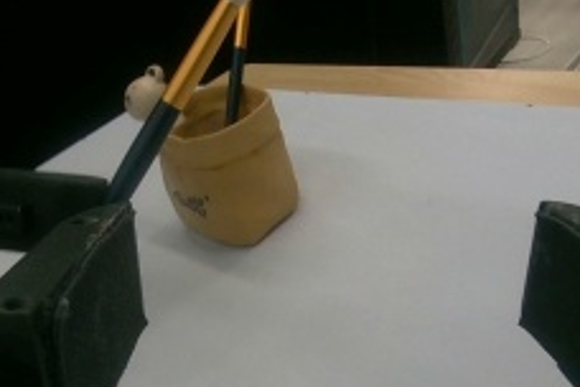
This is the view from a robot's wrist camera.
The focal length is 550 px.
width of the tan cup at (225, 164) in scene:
0.07 m
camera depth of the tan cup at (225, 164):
0.30 m
